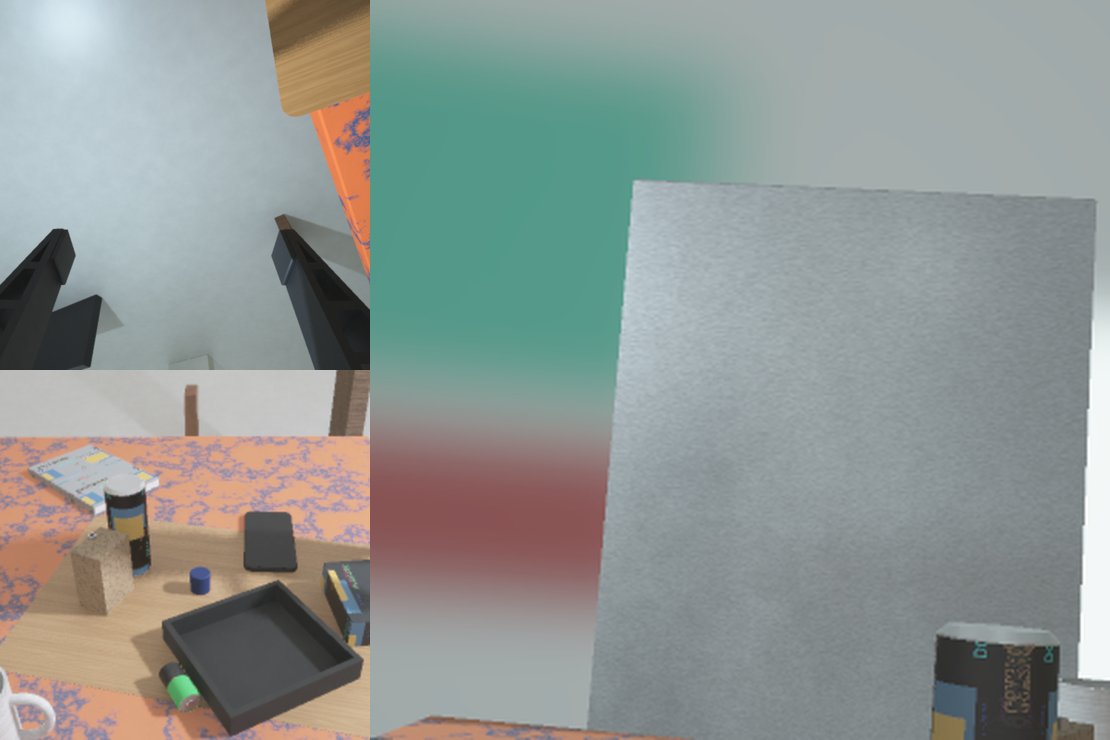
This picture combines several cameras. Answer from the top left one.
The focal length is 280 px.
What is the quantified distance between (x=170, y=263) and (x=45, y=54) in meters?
1.298

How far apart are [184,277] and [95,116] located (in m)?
1.228

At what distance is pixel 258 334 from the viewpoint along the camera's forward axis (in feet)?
8.248

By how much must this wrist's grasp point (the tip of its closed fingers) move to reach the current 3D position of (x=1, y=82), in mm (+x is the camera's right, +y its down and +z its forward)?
(-647, -390, 837)

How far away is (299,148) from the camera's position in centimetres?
123.6

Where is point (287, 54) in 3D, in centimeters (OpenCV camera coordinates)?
(6.8, -8.7, 18.9)

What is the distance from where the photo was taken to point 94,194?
132.7cm

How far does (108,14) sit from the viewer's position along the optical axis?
2.807 feet

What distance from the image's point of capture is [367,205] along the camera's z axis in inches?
11.44

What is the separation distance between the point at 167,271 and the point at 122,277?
0.300 m

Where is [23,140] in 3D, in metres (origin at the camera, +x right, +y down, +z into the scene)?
(-0.663, -0.184, 1.114)

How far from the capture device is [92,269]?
1.729 metres

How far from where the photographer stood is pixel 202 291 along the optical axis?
6.480 ft

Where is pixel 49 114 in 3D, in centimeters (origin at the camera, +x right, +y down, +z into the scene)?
(-52.2, -27.3, 105.0)

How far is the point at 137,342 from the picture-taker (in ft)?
8.175

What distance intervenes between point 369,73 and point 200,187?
114.6 centimetres

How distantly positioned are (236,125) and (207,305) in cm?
151.5

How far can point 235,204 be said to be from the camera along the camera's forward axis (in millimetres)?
1433

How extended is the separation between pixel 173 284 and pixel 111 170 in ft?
3.329
